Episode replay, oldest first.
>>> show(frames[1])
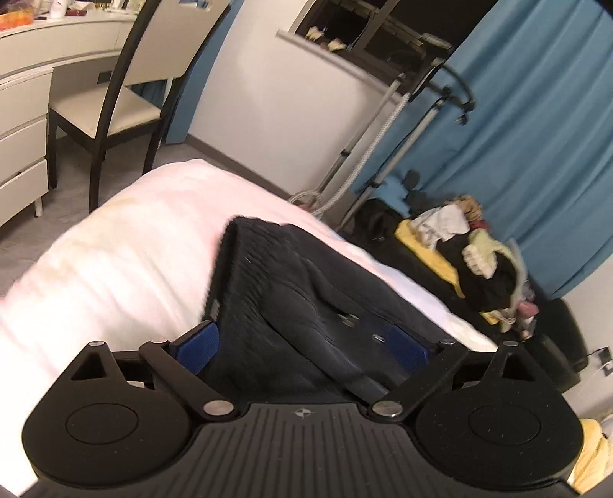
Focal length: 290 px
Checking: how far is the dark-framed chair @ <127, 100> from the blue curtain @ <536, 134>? Looks like 186.4 cm.
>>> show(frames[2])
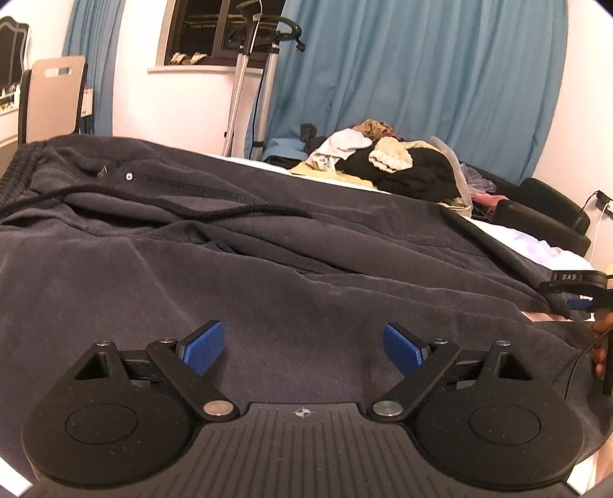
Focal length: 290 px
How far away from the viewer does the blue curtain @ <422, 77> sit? About 119.8 cm from the camera.
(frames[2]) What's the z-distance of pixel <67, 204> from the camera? Depth: 25.9 cm.
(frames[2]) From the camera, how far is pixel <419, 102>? 127.8 cm or so.
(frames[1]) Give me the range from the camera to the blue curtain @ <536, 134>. It's 99.4 cm away.
